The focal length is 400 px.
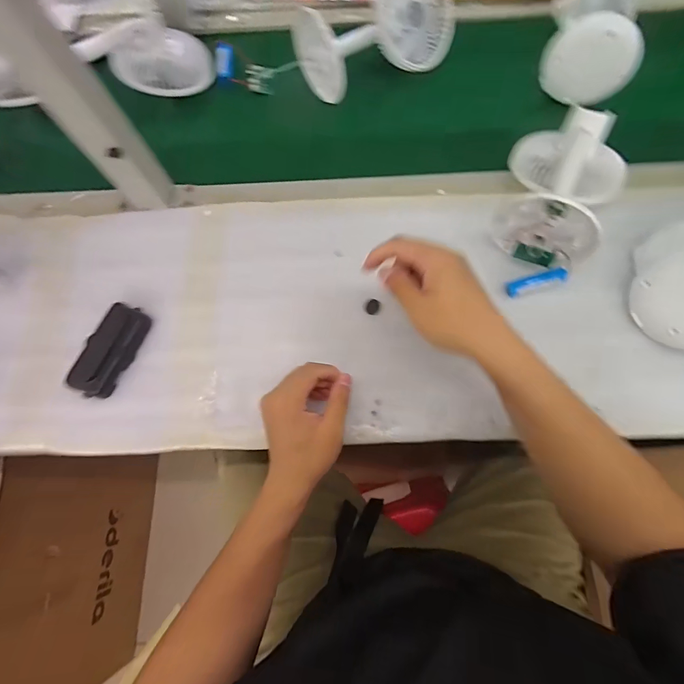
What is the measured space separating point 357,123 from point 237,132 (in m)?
0.19

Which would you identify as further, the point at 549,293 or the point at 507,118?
the point at 507,118

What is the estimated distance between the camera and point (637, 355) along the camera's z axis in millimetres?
427

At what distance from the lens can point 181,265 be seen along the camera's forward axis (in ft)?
1.74

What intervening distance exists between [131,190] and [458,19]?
0.53 meters

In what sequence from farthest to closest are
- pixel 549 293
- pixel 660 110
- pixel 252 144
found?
pixel 660 110 > pixel 252 144 > pixel 549 293

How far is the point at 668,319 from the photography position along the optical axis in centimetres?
40.6

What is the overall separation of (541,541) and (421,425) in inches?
9.88

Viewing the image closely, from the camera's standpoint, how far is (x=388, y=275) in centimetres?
34.6

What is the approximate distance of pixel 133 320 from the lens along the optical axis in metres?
0.47

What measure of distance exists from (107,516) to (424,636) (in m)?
0.94

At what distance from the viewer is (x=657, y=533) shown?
0.960 ft

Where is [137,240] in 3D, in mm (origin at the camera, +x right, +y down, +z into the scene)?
(-262, -131, 519)

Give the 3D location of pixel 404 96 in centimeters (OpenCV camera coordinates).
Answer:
(9.9, -38.6, 60.5)

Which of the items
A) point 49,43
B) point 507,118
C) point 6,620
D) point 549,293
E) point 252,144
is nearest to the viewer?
point 49,43

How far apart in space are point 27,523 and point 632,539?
3.054 ft

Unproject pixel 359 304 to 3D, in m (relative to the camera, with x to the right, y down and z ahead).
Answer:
(0.022, -0.045, 0.471)

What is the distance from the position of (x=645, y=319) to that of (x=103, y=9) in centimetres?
93.8

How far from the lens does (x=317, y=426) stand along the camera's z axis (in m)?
0.37

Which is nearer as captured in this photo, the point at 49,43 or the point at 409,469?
the point at 49,43

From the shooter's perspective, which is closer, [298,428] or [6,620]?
[298,428]

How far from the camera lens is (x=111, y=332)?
1.535 ft

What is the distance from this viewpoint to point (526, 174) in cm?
47.1
